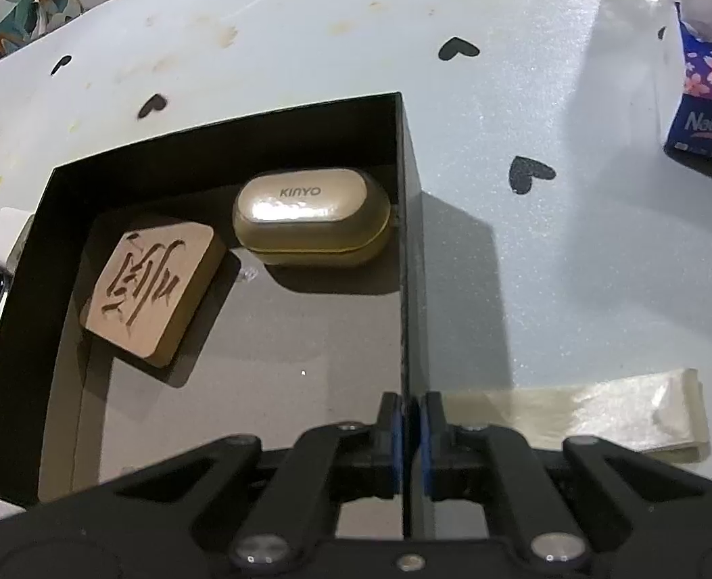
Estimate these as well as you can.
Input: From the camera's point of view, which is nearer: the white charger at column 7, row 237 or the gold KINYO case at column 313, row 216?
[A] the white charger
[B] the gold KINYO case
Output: B
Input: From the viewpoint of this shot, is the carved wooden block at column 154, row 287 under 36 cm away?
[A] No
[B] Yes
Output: B
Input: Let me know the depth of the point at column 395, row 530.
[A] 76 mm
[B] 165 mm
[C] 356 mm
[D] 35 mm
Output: B
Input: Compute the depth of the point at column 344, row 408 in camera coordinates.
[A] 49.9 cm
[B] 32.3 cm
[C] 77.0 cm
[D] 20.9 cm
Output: D
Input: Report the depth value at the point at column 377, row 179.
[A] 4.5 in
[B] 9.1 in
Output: B
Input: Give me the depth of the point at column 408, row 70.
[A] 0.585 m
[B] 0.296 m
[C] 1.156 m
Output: B
